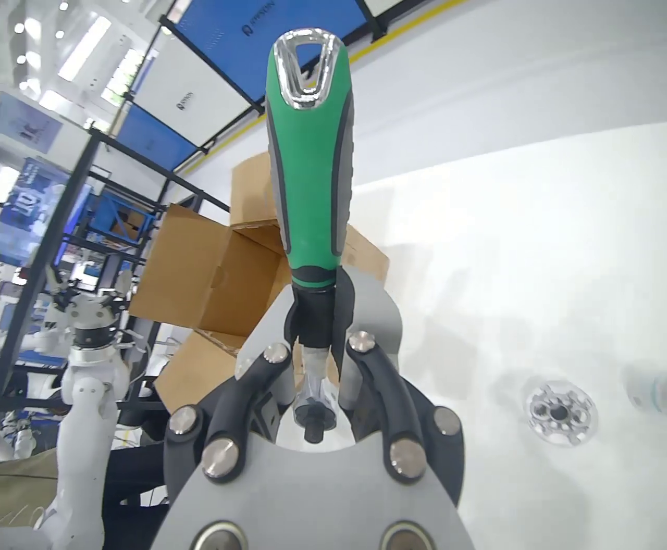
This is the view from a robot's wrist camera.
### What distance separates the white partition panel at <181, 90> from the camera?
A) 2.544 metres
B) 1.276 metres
A) 2.544 metres

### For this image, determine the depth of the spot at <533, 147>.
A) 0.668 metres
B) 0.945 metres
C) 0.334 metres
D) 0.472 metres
C) 0.334 metres

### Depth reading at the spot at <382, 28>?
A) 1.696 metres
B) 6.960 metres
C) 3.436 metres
A) 1.696 metres

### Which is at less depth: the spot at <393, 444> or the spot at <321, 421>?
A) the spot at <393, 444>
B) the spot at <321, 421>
A) the spot at <393, 444>

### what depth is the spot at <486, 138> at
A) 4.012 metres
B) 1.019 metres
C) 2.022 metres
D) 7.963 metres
B) 1.019 metres

